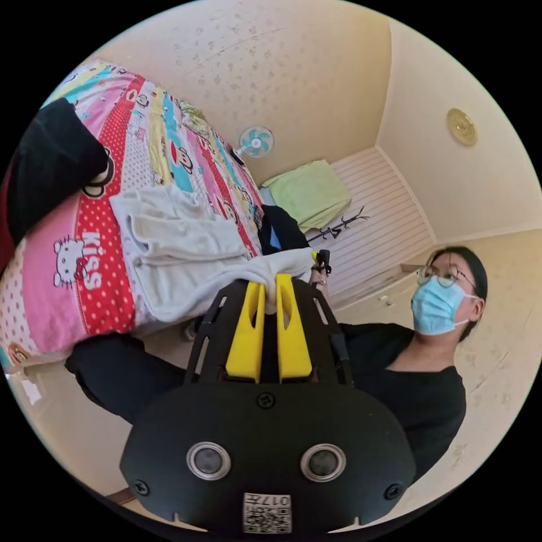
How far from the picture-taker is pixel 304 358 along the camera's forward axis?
6.6 cm

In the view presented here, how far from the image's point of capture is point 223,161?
1.092 meters

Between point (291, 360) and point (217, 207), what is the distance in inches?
31.17

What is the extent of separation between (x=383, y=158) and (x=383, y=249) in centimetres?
180.7

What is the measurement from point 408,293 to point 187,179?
78.26 inches

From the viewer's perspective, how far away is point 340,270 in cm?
275.3

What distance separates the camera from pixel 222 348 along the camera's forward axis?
0.069 m

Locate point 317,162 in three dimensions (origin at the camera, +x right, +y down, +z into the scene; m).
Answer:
(0.768, -1.925, 2.254)

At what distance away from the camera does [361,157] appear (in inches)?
87.58

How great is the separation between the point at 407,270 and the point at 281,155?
9.274 ft

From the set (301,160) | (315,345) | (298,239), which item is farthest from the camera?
(301,160)

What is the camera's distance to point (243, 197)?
1.118 meters

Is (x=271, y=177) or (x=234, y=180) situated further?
(x=271, y=177)

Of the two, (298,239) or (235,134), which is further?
(235,134)

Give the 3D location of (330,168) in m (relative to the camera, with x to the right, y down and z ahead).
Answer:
(0.990, -1.829, 2.252)

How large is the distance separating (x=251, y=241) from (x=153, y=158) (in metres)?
0.649

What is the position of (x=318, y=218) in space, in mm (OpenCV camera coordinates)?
(739, -924, 2393)

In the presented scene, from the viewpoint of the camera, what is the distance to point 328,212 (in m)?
2.348

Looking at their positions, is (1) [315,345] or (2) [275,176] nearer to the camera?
(1) [315,345]

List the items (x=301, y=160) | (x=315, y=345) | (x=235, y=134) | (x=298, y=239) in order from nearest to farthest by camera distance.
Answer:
(x=315, y=345) < (x=298, y=239) < (x=235, y=134) < (x=301, y=160)

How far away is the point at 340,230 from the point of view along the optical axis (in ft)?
8.250

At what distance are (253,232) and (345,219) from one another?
2.197 metres

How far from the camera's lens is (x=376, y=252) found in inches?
99.81
